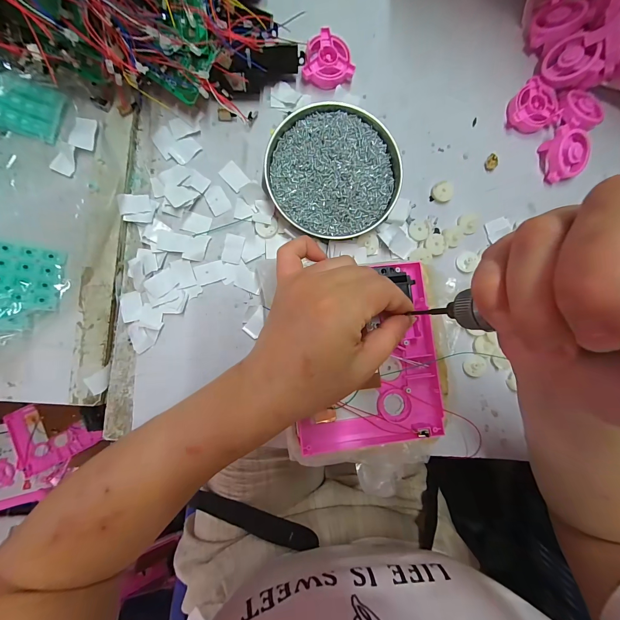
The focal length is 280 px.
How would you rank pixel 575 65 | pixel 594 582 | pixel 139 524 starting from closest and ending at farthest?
pixel 139 524, pixel 594 582, pixel 575 65

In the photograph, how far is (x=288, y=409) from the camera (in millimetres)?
166

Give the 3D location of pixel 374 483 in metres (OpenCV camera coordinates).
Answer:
(0.061, 0.162, 0.266)

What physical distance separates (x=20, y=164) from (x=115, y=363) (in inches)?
8.40

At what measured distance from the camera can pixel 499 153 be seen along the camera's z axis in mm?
321

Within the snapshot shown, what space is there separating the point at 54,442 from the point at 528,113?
3.058 ft

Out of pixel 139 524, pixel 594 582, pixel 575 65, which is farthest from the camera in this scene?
pixel 575 65

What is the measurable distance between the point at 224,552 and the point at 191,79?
0.506 metres

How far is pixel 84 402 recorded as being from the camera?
273mm

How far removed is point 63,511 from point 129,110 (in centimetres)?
34.2

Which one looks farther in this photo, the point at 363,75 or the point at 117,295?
the point at 363,75

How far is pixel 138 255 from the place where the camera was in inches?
11.25

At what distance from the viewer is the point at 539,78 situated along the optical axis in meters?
0.321

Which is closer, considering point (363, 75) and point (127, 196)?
point (127, 196)

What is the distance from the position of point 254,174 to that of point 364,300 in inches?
8.59

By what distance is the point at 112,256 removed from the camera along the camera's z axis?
0.280 meters

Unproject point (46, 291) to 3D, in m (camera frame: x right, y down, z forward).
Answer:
(-0.243, -0.017, 0.262)

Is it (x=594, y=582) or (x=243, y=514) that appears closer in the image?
(x=594, y=582)

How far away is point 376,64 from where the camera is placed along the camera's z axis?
0.320m

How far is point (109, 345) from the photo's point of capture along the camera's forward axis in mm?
281

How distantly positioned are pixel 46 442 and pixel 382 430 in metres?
0.687

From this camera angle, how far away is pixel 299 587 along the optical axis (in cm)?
20.7

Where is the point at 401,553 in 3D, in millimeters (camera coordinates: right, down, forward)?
(76, 204, 238)
